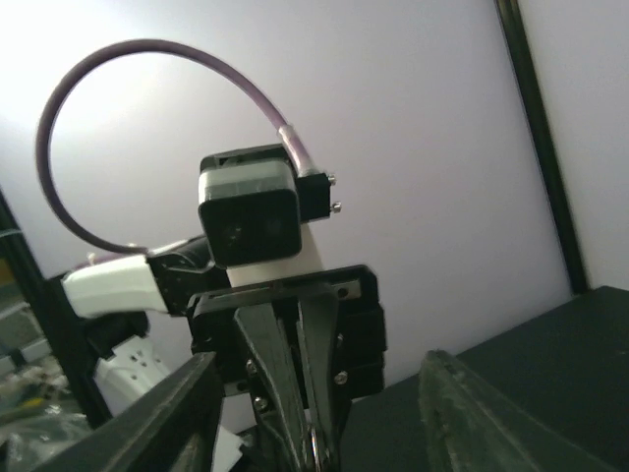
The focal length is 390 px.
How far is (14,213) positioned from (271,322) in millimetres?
689

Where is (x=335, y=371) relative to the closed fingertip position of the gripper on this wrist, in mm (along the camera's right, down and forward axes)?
(8, 22, 62)

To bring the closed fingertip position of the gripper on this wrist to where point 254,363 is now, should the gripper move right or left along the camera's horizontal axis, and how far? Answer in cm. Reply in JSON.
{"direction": "left", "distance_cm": 2.7}

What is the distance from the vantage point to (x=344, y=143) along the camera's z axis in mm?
740

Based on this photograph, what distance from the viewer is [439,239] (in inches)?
31.49

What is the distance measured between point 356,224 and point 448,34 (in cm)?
41.7

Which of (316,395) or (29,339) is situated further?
(29,339)

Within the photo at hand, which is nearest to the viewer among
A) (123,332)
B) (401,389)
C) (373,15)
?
(401,389)

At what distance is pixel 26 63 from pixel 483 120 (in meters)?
0.845

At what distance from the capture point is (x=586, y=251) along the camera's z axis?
82.6 centimetres

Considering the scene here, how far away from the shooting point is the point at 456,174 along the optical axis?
79.1 cm

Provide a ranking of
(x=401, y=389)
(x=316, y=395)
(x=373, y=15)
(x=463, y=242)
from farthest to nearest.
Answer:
(x=463, y=242)
(x=373, y=15)
(x=316, y=395)
(x=401, y=389)

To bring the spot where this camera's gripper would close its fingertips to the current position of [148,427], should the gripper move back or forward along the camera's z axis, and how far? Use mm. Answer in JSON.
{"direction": "back", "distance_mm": 36}

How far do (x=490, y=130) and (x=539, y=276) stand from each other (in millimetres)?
345

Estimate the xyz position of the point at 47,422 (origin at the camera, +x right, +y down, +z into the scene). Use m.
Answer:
(-0.524, 0.369, 0.758)

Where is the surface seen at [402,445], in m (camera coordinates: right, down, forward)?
(0.019, 0.044, 0.080)

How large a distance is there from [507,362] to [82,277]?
0.687m

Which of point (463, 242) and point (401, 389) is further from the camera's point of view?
point (463, 242)

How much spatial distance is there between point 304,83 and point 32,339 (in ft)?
2.399

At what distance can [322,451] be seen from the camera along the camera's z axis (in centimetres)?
12.9

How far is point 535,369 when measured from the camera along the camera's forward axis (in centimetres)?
64.2

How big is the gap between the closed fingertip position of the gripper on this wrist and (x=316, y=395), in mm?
55

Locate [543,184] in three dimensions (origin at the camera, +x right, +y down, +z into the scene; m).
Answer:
(0.509, -0.115, 0.831)

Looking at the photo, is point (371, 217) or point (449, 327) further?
point (449, 327)

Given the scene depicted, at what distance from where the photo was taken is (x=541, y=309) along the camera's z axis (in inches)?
34.07

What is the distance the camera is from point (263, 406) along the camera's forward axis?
0.579ft

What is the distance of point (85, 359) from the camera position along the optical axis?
43.8 centimetres
